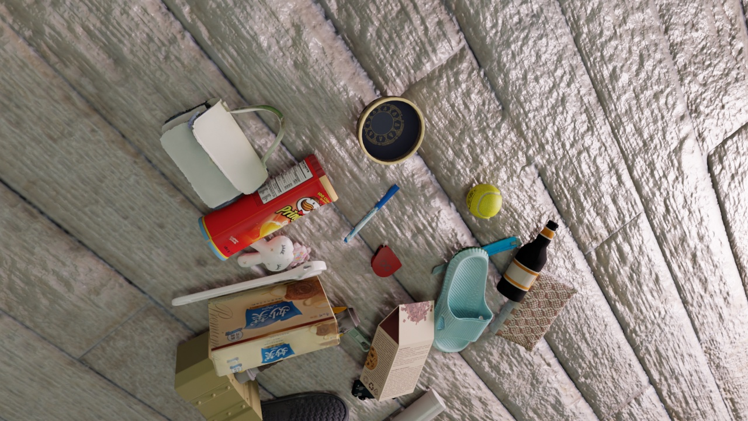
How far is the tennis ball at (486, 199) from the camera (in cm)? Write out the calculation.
Edge pixels: (465, 201), (502, 201)
True size parallel to the image plane: about 6.9 cm
Size in pixels = 502 - 465 = 37 px
Focal length: about 540 px
Distance from the camera = focal length * true size / size in pixels = 540 * 6.9 / 37 = 100.7 cm
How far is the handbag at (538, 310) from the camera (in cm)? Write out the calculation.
Edge pixels: (556, 276), (509, 340)
True size parallel to the image plane: about 17.6 cm
Size in pixels = sqrt((556 - 509)^2 + (340 - 276)^2) = 79 px
Distance from the camera = focal length * true size / size in pixels = 540 * 17.6 / 79 = 120.3 cm
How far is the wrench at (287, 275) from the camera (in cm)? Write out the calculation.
Edge pixels: (174, 305), (325, 264)
True size parallel to the image plane: about 27.7 cm
Size in pixels = sqrt((325 - 174)^2 + (305 - 264)^2) = 156 px
Distance from the camera = focal length * true size / size in pixels = 540 * 27.7 / 156 = 95.9 cm
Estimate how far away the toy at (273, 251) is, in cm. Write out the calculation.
Edge pixels: (237, 263), (309, 248)
True size parallel to the image plane: about 12.9 cm
Size in pixels = sqrt((309 - 237)^2 + (263 - 248)^2) = 74 px
Distance from the camera = focal length * true size / size in pixels = 540 * 12.9 / 74 = 94.1 cm
